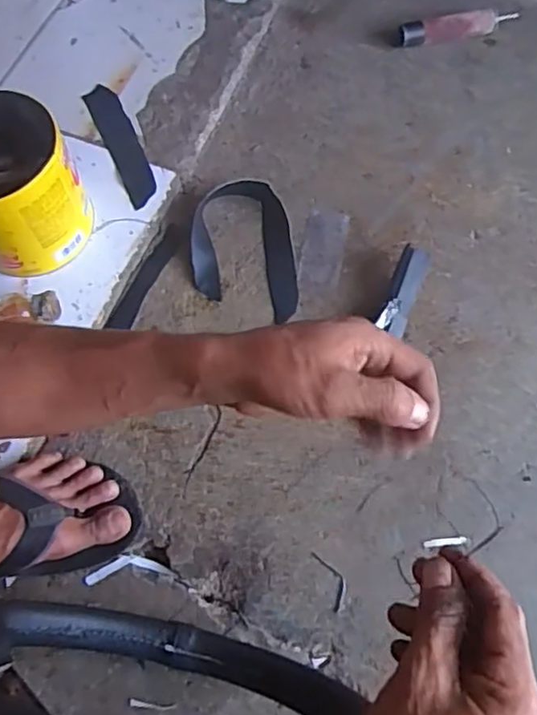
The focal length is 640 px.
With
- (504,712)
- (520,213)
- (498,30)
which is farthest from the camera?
(498,30)

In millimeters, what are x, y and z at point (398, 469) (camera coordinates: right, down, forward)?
(135, 115, 682)

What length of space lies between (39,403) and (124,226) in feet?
1.294

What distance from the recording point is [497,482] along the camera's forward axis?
673 millimetres

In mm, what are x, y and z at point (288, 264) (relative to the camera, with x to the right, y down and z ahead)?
(24, -113, 765)

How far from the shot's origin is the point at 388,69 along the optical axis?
859 mm

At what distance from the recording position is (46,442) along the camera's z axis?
683 millimetres

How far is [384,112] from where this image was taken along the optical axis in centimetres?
83.2

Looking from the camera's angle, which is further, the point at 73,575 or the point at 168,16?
the point at 168,16

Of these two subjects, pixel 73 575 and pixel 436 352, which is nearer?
pixel 73 575

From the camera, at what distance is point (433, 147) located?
0.809 meters

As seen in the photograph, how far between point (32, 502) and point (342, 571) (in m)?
0.308

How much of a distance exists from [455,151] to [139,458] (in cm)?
54.1

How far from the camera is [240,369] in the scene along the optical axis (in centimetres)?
37.3

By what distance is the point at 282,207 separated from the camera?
776mm

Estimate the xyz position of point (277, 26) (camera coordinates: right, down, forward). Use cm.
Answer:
(1.3, -47.2, 88.1)

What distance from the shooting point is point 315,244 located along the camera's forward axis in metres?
0.769

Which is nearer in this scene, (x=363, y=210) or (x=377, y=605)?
(x=377, y=605)

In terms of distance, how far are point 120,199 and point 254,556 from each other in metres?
0.444

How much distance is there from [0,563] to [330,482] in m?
0.327

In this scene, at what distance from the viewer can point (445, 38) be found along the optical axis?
0.857 meters

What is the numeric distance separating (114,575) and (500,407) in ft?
1.426

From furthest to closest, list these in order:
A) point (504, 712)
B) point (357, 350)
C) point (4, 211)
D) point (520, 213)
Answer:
point (520, 213) > point (4, 211) > point (357, 350) > point (504, 712)
